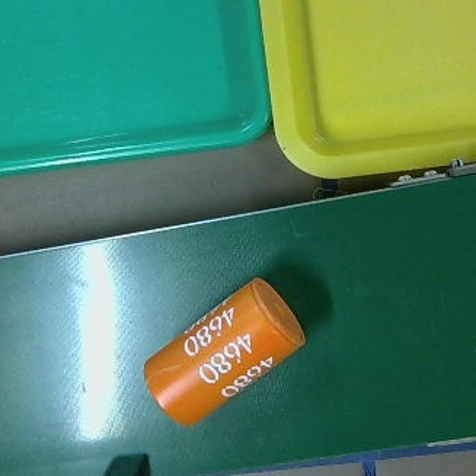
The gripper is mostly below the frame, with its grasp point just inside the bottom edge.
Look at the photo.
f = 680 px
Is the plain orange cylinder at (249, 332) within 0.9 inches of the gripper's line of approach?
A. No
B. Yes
A
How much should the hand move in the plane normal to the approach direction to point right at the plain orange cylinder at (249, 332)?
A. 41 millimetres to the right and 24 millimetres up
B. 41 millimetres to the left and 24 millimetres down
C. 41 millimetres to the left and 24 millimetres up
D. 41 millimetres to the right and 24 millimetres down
B
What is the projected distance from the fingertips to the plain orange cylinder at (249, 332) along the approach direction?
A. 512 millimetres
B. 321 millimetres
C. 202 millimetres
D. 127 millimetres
C
